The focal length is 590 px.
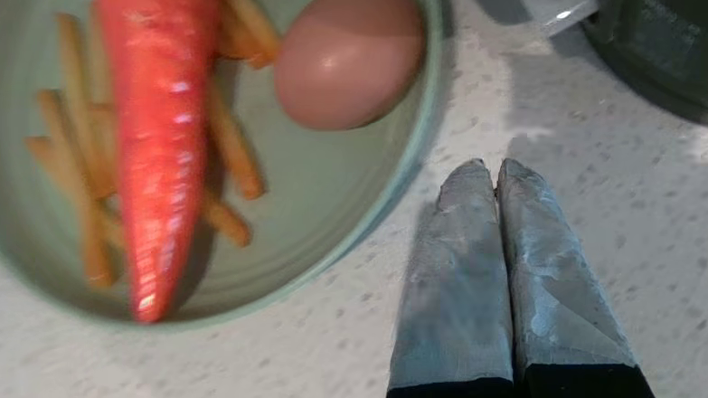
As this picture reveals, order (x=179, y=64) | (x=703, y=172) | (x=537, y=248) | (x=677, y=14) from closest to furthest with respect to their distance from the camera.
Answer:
(x=537, y=248) < (x=677, y=14) < (x=703, y=172) < (x=179, y=64)

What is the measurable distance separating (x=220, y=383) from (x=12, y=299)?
0.107 meters

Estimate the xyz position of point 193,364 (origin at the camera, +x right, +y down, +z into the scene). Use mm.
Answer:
(-61, 65, 238)

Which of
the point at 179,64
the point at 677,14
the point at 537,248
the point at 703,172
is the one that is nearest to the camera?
the point at 537,248

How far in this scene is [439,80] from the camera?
0.743 feet

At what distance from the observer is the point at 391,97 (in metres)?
0.210

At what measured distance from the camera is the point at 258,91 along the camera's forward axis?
25.2 cm

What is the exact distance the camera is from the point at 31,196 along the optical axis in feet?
0.893

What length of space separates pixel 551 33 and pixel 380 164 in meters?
0.080

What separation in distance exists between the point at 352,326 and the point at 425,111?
3.28 inches

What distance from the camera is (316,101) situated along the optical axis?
20.7 cm

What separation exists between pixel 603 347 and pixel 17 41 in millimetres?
296

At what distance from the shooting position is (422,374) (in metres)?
0.079

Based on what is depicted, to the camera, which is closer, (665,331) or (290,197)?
(665,331)

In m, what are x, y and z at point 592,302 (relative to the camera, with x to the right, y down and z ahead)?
(0.038, 0.016, 0.088)

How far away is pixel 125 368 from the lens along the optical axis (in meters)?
0.248

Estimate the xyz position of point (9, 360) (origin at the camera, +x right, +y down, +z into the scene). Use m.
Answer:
(-0.143, 0.068, 0.267)

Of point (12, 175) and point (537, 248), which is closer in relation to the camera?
point (537, 248)

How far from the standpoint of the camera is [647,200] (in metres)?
0.183

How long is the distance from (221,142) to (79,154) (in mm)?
68

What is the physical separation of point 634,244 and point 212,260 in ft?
0.520

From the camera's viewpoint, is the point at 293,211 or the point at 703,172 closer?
the point at 703,172

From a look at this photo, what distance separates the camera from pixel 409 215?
0.219m
